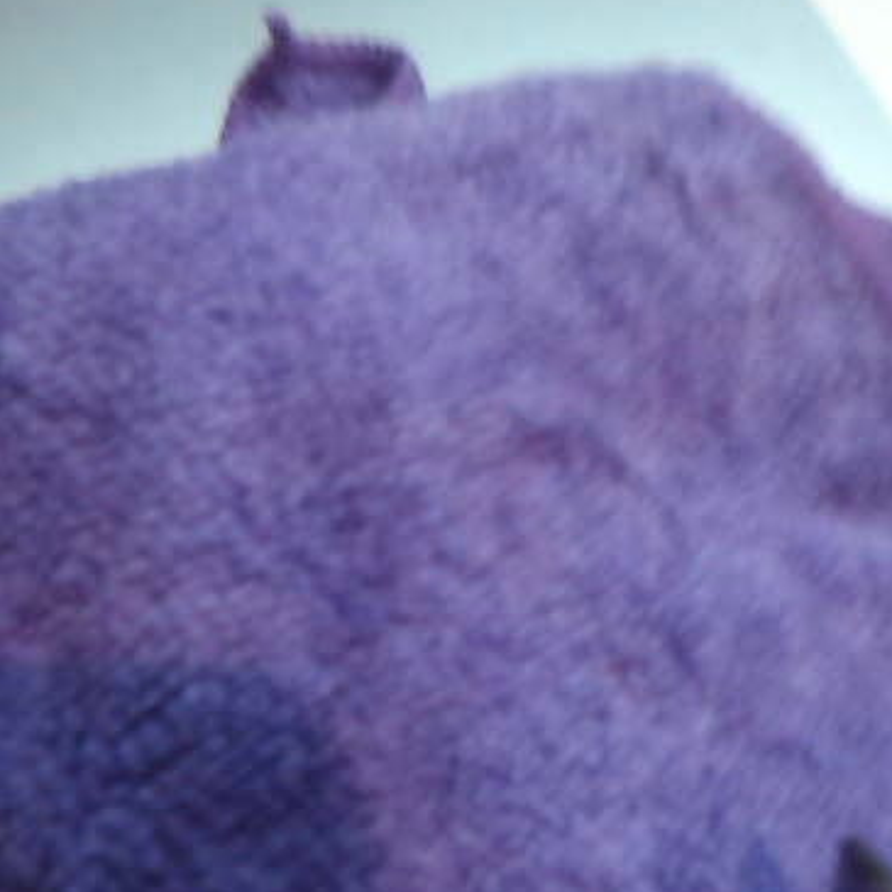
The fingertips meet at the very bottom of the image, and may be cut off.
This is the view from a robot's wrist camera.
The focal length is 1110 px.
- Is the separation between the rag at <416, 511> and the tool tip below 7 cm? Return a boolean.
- True
